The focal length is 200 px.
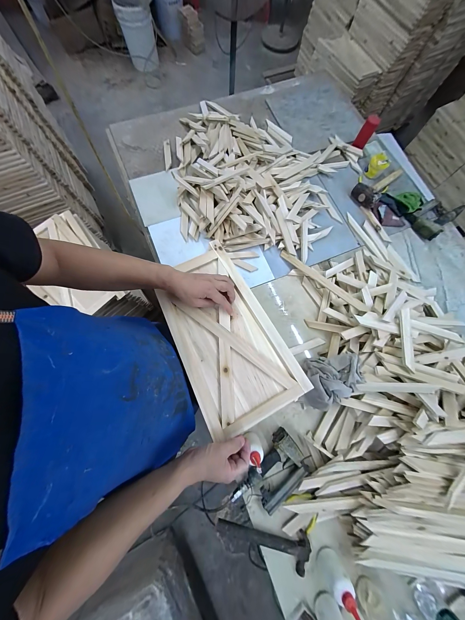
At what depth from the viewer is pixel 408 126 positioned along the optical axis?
1725mm

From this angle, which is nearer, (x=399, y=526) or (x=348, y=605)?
(x=348, y=605)

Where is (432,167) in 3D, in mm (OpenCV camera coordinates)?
(1470, -1048, 1452)

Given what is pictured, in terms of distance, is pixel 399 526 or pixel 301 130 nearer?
pixel 399 526

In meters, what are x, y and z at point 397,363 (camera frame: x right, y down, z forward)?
(0.486, 0.158, 0.585)

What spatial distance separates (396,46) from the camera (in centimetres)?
111.8

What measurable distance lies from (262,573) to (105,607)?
2.546 feet

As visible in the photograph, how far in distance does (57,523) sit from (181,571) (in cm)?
132.1

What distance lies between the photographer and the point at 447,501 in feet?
1.70

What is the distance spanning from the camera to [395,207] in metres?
0.84

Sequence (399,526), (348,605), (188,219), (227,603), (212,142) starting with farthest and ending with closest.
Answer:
(227,603) > (212,142) > (188,219) > (399,526) > (348,605)

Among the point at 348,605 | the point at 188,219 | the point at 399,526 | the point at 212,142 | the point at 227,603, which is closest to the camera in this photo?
the point at 348,605

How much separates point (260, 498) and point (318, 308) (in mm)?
643

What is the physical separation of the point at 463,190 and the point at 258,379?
1993 millimetres

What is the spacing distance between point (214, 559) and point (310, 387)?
4.410 ft

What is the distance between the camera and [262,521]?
0.58 meters

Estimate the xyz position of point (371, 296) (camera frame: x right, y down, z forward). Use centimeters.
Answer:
(48.1, -4.5, 68.3)

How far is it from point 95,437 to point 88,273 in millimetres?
306

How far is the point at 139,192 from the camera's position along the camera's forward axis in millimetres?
856

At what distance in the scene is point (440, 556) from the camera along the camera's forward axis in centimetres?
52.1

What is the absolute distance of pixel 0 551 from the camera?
0.14 meters

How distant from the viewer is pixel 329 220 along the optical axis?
0.83 metres
